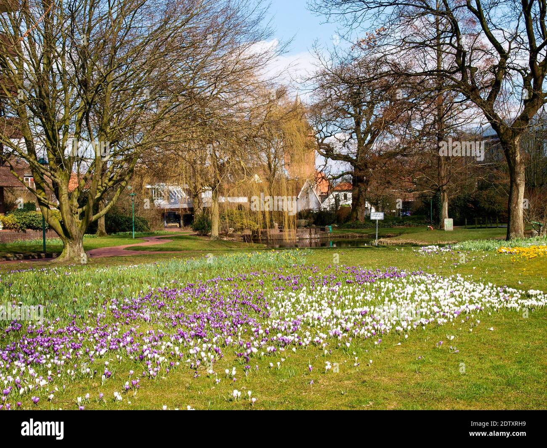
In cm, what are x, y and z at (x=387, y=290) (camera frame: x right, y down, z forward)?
(217, 127, 904)

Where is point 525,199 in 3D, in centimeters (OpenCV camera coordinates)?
(1309, -129, 2462)

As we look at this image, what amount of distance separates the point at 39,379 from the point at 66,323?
222 cm

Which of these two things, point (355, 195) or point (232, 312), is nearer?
point (232, 312)

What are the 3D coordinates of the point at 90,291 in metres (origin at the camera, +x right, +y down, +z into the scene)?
(-3.43, 1.26, 8.89)

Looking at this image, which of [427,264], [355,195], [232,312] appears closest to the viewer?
[232,312]

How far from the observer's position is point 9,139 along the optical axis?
15188 millimetres

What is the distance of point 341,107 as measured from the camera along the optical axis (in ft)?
52.6

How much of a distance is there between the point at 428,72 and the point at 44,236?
1723 centimetres

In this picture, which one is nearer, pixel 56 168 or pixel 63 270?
pixel 63 270

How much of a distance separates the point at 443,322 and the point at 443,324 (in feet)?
0.30

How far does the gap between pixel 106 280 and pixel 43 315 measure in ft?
9.92

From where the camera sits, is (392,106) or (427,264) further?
(392,106)

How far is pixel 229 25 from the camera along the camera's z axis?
14.7m

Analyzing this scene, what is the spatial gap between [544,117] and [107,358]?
21.0 metres

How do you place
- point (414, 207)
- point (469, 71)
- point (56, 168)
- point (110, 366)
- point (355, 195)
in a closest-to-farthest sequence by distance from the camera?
point (110, 366), point (56, 168), point (469, 71), point (355, 195), point (414, 207)

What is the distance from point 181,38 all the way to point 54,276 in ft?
26.5

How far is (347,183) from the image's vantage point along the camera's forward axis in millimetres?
60281

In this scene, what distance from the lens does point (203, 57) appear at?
14.6 metres

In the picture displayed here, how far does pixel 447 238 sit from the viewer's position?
27.6m

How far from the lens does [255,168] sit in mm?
25922

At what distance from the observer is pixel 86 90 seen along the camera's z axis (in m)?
14.3

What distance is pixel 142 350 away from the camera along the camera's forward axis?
5691 millimetres
